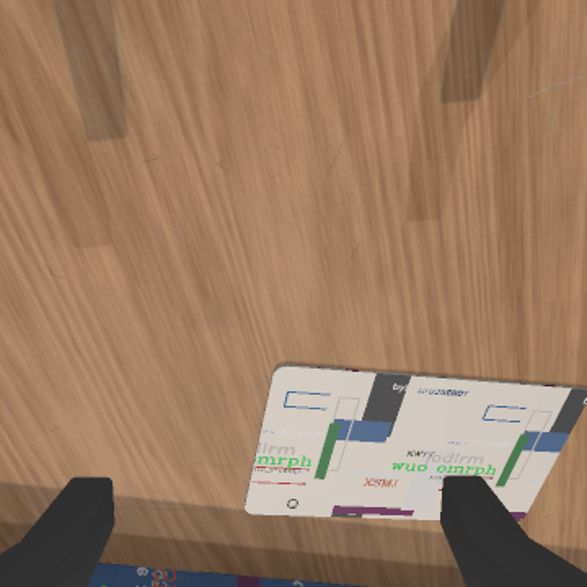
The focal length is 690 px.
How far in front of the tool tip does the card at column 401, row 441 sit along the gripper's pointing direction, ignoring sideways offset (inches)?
2.3in
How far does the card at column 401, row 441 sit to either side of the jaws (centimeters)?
right by 3.2cm
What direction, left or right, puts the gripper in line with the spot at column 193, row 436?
left
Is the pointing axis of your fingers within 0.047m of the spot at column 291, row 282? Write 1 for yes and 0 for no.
1
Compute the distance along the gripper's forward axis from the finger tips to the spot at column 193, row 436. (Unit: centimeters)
5.4cm
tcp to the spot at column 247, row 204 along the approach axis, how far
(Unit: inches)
1.3in
